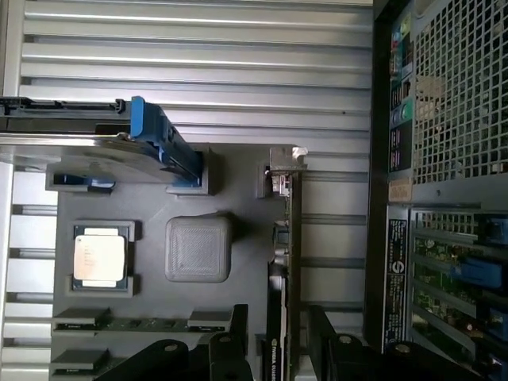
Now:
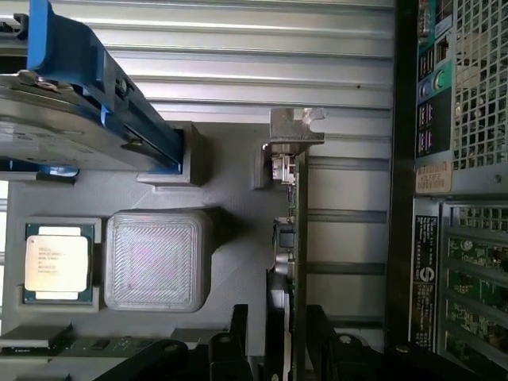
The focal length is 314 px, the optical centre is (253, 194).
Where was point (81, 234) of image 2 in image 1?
[118, 234]
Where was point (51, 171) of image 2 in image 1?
[92, 183]
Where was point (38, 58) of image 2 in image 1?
[138, 131]
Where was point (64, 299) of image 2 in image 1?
[105, 287]
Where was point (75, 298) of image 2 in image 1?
[114, 285]
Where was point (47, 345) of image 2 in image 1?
[93, 322]
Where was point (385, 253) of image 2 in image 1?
[364, 250]
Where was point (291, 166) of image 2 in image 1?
[286, 182]
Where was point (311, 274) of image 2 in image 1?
[304, 267]
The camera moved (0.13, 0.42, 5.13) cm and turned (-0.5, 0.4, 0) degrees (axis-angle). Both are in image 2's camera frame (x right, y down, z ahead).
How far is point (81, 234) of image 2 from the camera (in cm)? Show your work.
In image 1: (118, 234)
Lens distortion: small
Without the rotation = (118, 234) rotated by (0.5, -0.4, 0) degrees = (116, 231)
Shift in x = 116 - 81 = 35 px
Pixels from centre = 116 - 253 = -137 px
Depth = (focal length * move right - pixels from centre * move ahead) / shift = (314 * 0.13 - (-137) * 5.13) / 35 = (40.82 - (-702.81)) / 35 = 743.63 / 35 = 21.2 cm
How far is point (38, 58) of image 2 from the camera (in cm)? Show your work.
In image 1: (138, 131)
Lens distortion: small
Without the rotation = (138, 131) rotated by (0.5, -0.4, 0) degrees = (135, 128)
Shift in x = 135 - 38 = 97 px
Pixels from centre = 135 - 253 = -118 px
Depth = (focal length * move right - pixels from centre * move ahead) / shift = (314 * 0.13 - (-118) * 5.13) / 97 = (40.82 - (-605.34)) / 97 = 646.16 / 97 = 6.7 cm
